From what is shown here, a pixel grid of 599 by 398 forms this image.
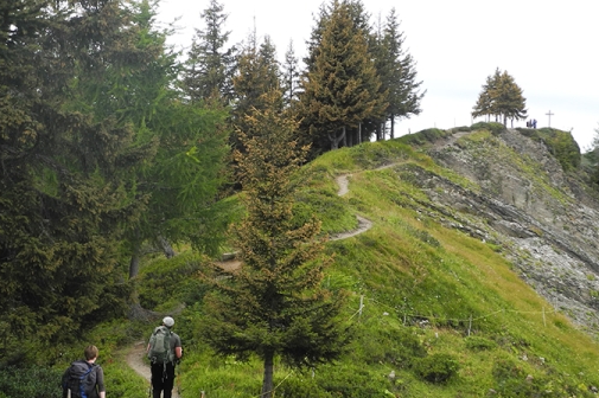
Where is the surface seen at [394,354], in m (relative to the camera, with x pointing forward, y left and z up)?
(17.18, -2.98, -4.90)

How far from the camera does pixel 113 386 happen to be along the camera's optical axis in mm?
13599

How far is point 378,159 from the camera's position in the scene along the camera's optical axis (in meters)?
49.4

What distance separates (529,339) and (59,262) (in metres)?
19.8

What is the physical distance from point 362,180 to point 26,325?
3094 cm

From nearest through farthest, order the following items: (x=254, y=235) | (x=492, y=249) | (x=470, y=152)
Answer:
(x=254, y=235), (x=492, y=249), (x=470, y=152)

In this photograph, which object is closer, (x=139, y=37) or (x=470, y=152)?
(x=139, y=37)

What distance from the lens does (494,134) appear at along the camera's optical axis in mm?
71143

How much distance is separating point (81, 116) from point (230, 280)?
5.45 metres

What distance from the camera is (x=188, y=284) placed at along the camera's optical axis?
2159cm

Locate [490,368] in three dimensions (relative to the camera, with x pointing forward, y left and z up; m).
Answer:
(17.96, -6.23, -5.56)

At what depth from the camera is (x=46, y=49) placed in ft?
47.2

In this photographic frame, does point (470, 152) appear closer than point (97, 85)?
No

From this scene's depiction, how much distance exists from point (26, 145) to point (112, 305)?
14.9 ft

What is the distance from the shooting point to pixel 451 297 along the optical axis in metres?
24.4

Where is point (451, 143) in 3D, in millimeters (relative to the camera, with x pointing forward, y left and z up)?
(62357, -17073, 6195)

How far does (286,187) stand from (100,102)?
1009cm

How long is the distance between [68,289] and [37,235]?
4.94 ft

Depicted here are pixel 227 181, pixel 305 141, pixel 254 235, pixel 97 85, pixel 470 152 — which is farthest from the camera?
pixel 470 152

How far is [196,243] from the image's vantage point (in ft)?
69.2

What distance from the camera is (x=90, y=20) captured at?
14754mm

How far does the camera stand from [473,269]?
29.7m
